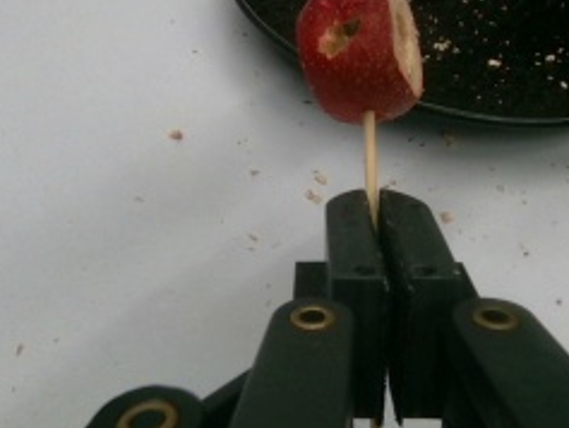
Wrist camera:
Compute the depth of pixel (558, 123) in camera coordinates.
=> Its depth is about 161 mm.
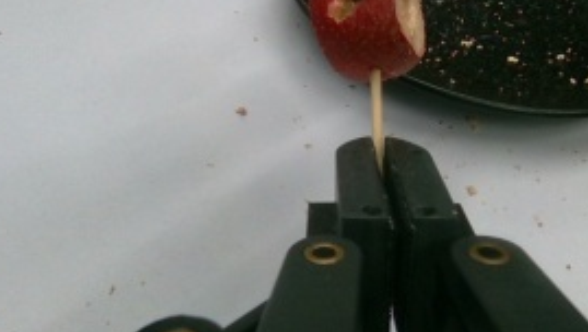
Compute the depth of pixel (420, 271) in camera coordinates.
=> Its depth is about 76 mm.
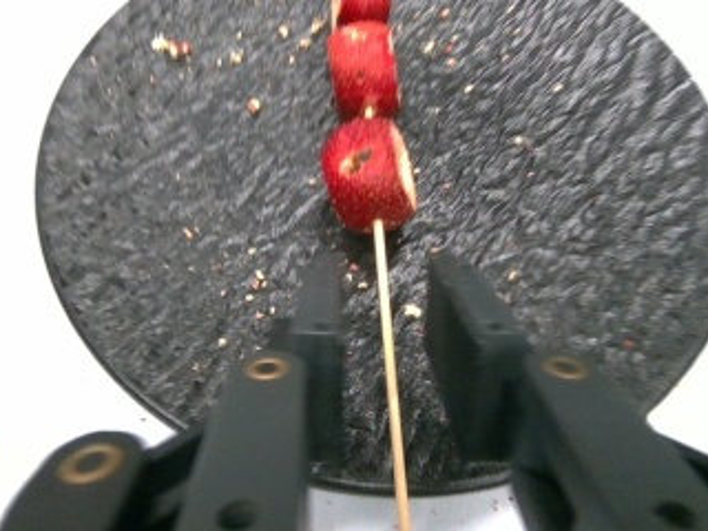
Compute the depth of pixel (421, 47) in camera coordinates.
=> Its depth is about 181 mm.
